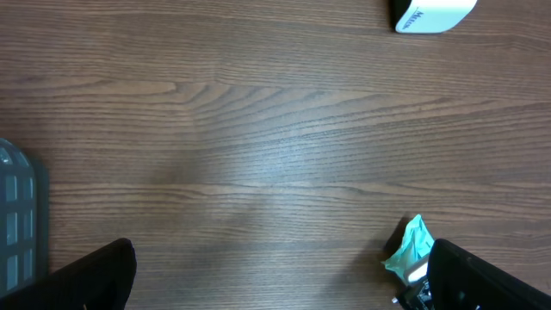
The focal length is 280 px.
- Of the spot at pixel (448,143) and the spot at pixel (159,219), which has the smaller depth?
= spot at pixel (159,219)
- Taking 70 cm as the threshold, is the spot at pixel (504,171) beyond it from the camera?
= No
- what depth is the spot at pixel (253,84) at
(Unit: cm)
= 35.1
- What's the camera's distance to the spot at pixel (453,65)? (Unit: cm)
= 39.7
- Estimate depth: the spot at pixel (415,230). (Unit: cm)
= 34.3
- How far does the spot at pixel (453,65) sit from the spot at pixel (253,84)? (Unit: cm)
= 28.8
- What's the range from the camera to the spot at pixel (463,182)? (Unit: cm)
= 38.3
